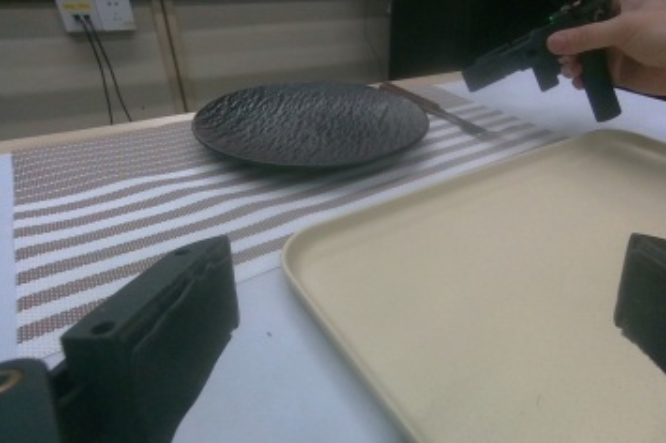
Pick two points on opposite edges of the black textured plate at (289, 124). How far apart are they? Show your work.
Physical size ≈ 20.2 cm
Edges: (194, 124), (426, 124)
Apparent size = 426 - 194 = 232 px
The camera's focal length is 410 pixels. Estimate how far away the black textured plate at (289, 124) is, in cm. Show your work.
Distance = focal length * physical size / apparent size = 410 * 20.2 / 232 = 35.7 cm
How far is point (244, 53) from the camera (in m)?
1.455
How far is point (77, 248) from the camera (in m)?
0.237
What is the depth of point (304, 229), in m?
0.243
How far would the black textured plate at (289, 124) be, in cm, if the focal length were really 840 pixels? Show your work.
Distance = focal length * physical size / apparent size = 840 * 20.2 / 232 = 73.1 cm
